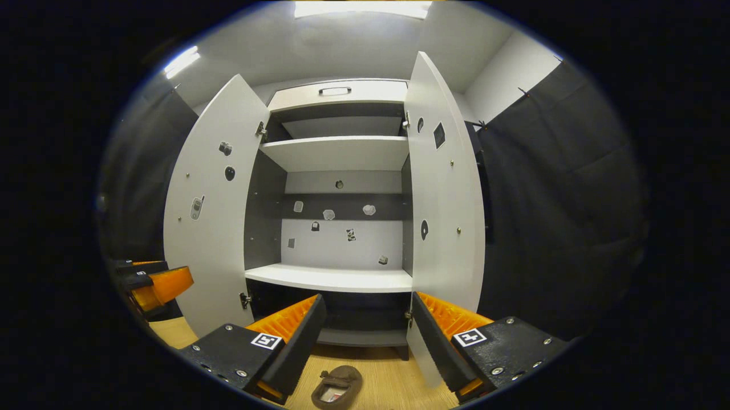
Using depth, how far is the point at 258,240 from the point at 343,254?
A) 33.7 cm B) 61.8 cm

A

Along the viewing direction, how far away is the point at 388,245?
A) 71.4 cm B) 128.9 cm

A

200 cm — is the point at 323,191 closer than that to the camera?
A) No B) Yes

B

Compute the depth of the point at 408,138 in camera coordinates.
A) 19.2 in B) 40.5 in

A

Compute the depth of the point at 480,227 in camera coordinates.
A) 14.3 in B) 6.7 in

B

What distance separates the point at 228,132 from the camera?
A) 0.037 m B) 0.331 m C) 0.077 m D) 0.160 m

B

